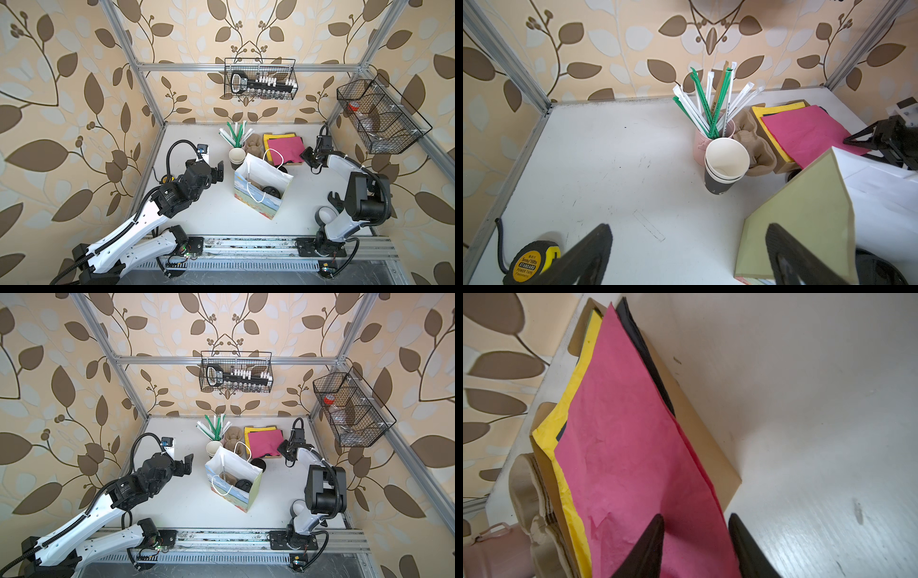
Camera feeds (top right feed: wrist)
What is the Euclidean distance from the gripper fingertips to the yellow tape measure at [525, 268], in centimetres?
Answer:
36.5
What direction, left or right, puts the gripper in line with the straws at [708, 98]?
Answer:
right
How far ahead along the tool axis is the straws at [708, 98] from the TCP, in centimetres?
Answer:
32.3
wrist camera vertical offset from the tool axis to the straws at [708, 98]
[centimetres] Use signs: + is down.
Answer:
-0.6
